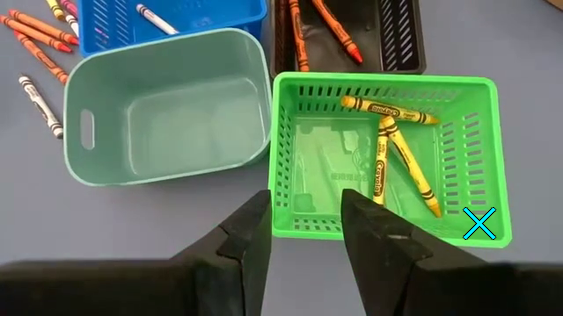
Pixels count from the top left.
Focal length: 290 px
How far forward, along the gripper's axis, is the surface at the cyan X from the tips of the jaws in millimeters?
71

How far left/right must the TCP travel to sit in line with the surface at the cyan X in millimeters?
126 to the right

